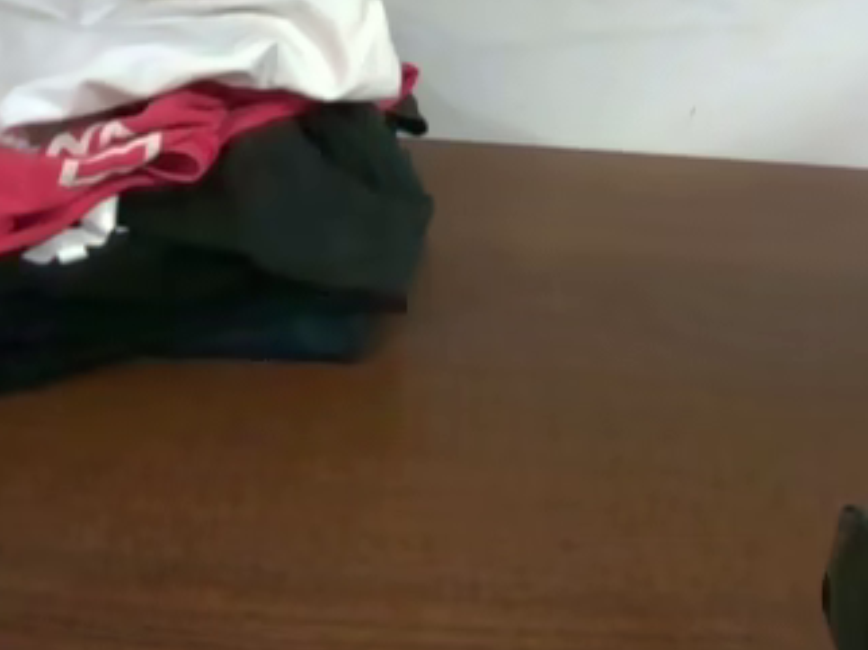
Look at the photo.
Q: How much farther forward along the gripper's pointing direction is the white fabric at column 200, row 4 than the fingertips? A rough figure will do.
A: 33cm
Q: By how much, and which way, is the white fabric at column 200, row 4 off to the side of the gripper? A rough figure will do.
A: Left 9cm
